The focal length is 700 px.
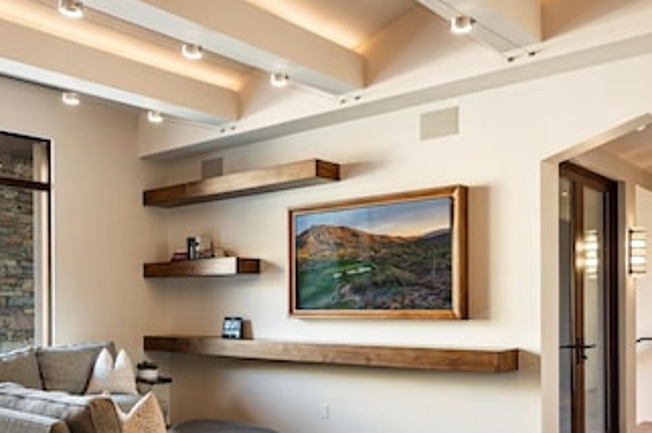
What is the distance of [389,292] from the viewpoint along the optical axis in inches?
214

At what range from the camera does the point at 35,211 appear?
6.01 meters

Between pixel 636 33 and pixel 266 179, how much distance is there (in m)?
2.78

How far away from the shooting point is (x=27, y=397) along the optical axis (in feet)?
9.20

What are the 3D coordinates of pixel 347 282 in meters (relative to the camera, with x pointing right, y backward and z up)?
(0.16, -5.64, -0.53)

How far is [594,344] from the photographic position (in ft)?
21.2

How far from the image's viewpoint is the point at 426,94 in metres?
5.28

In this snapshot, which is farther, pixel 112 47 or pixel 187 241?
pixel 187 241

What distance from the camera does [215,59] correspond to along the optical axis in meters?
5.73

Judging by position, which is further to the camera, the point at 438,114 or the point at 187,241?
the point at 187,241

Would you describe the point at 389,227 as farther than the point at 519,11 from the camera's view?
Yes

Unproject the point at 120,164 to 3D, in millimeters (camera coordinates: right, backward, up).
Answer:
(-2005, -6692, 505)

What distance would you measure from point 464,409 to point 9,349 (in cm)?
374

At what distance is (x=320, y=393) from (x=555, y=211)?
2301 mm

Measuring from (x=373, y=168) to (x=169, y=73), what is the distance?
1.79 m

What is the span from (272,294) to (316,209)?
0.90 metres

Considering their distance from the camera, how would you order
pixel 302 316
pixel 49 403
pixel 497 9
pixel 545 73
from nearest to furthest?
pixel 49 403
pixel 497 9
pixel 545 73
pixel 302 316

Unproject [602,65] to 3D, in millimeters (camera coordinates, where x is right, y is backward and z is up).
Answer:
(1684, -4822, 911)

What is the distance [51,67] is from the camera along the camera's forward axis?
472 cm

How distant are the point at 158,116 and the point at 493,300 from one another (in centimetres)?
309

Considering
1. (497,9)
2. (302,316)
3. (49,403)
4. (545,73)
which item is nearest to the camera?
(49,403)

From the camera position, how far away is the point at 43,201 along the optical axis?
605 centimetres

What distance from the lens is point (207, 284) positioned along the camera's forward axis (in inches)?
263
